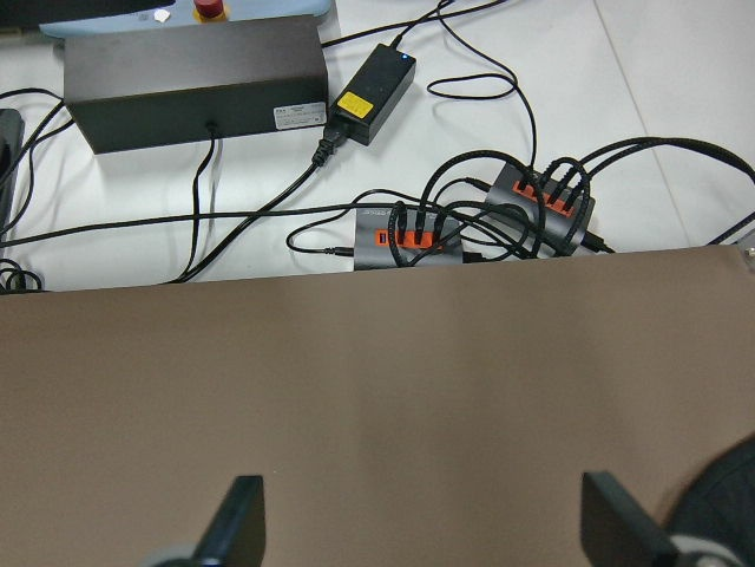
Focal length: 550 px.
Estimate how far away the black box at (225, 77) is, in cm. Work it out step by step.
True size ≈ 20.8 cm
Edge pixels: (64, 98), (325, 65)
Apparent size = √((325 - 64)² + (98 - 65)²) = 263 px
Distance = focal length · true size / apparent size = 550 · 20.8 / 263 = 43.5 cm
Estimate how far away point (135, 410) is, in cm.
33.6
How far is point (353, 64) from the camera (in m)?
0.556
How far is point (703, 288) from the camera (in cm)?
41.4
